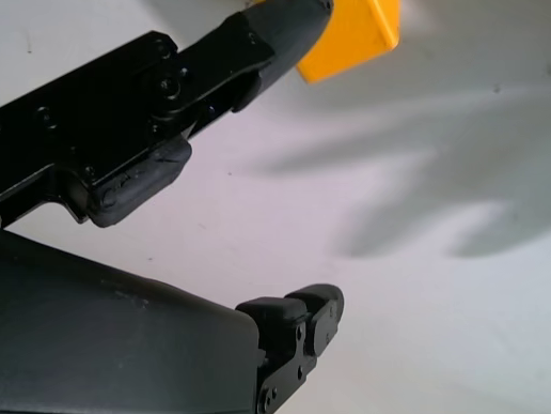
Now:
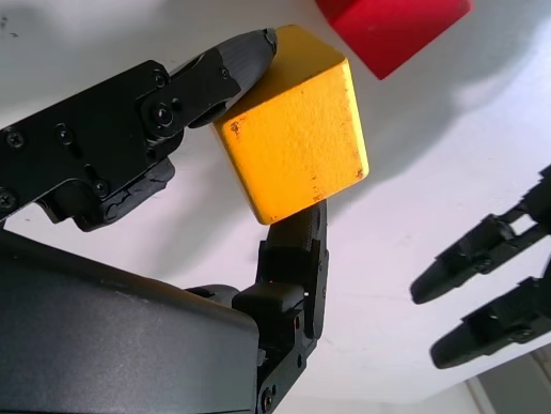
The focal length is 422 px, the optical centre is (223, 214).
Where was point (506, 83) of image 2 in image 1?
out of view
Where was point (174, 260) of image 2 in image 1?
[361, 230]
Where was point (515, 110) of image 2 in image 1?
out of view
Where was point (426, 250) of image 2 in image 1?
out of view
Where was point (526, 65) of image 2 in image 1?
out of view
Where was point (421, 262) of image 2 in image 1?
out of view
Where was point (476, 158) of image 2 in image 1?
out of view
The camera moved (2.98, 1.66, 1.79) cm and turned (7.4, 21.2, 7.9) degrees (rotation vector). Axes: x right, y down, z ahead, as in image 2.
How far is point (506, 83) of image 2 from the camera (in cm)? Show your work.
Same point in image 1: out of view, so can't triangulate
Depth by eye ≈ 27.9 cm
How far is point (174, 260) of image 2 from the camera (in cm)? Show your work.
Same point in image 1: (361, 230)
Lens distortion: small
Without the rotation = (361, 230) rotated by (-7.4, -21.2, -7.9) degrees = (206, 276)
Disparity in x = 206 − 174 = 32 px
Pixels from centre = 206 − 223 = -17 px
Depth = (focal length × move right − pixels from centre × move ahead) ÷ disparity = (422 × 2.98 − (-17) × 1.79) ÷ 32 = (1257.56 − (-30.43)) ÷ 32 = 1287.99 ÷ 32 = 40.2 cm
